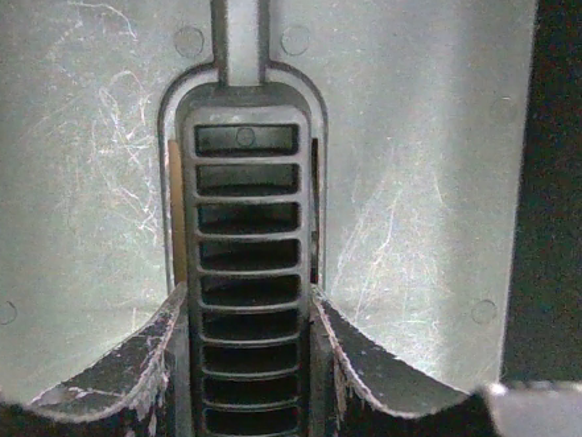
[request] i need the depth for the point at x=557, y=196
[reply] 157 millimetres
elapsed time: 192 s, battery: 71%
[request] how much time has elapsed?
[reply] 192 s have elapsed.
[request] Tell me how far it is between the scratched tray floor at x=75, y=114 and the point at x=556, y=114.
[reply] 142 millimetres
[request] How far is the scratched tray floor at x=75, y=114 from where the picture was taken?
[reply] 151 millimetres
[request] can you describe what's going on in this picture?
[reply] a dark, ladder-like plastic piece with a row of slots sits in the middle, between the gripper's dark fingers at the bottom of the view. behind it is a grey surface covered in light scratches, with a raised outline around the top of the slotted piece. the right edge of the photo is very dark.
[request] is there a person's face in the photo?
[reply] no, there's no face in the photo.
[request] Seen from the camera, which is farther off, the point at x=297, y=264 or the point at x=499, y=87?
[reply] The point at x=499, y=87
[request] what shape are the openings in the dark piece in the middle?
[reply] they're roughly rectangular, wider than they are tall.
